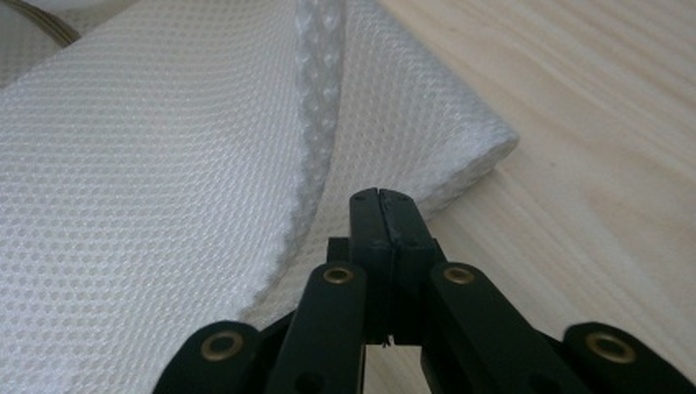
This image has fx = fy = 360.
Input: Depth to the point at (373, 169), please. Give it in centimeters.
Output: About 11.4 cm.
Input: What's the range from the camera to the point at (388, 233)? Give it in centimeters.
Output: That's 7.7 cm.
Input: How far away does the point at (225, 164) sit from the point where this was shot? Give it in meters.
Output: The camera is 0.133 m from the point at (225, 164).
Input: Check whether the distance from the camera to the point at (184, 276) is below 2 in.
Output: nope
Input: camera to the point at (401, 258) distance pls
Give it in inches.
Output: Close to 2.8 in.
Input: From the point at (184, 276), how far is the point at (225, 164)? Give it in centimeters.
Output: Approximately 4.3 cm.
